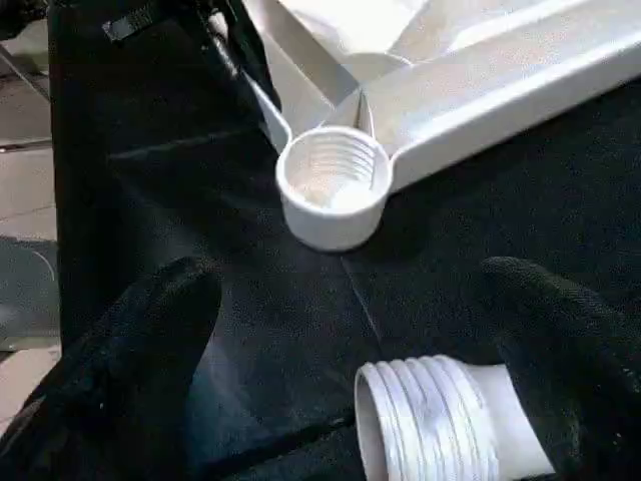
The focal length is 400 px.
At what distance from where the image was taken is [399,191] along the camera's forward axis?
0.27m

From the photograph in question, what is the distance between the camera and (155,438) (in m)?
0.07

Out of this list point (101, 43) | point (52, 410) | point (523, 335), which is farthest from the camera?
point (101, 43)

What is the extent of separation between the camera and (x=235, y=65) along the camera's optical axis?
0.865 ft

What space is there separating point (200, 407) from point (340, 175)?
14.8 cm

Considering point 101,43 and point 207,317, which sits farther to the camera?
point 101,43

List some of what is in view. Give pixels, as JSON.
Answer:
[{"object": "leg", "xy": [432, 425]}]

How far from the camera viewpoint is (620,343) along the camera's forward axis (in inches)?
2.38

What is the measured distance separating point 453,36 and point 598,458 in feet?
1.22

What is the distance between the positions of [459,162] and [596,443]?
251mm

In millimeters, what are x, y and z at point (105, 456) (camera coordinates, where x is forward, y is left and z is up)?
(62, 34, -34)

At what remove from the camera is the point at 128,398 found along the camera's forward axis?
0.07 metres

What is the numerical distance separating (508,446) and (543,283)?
9.2 cm

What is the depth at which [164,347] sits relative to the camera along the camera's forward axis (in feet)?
0.24

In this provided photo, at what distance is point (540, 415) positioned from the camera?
0.246 feet

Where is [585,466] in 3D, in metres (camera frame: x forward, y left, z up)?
(0.064, -0.043, -0.036)

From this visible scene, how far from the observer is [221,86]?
31.6 centimetres

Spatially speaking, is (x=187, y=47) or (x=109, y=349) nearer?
(x=109, y=349)
